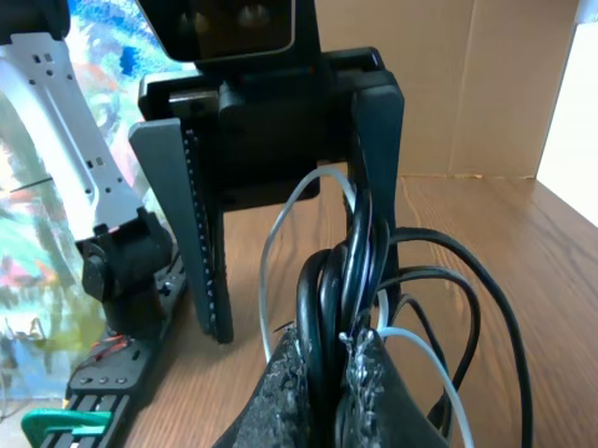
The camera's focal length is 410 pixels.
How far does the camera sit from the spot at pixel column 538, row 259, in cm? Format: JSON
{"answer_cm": 65.7}

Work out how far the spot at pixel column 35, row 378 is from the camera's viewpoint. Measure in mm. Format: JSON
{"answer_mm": 1419}

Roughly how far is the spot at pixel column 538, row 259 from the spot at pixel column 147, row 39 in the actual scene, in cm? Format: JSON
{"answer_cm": 88.6}

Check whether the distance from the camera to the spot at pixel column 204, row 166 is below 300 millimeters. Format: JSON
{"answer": true}

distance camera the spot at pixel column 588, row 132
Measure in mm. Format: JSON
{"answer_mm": 783}

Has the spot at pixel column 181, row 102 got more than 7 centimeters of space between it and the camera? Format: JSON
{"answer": true}

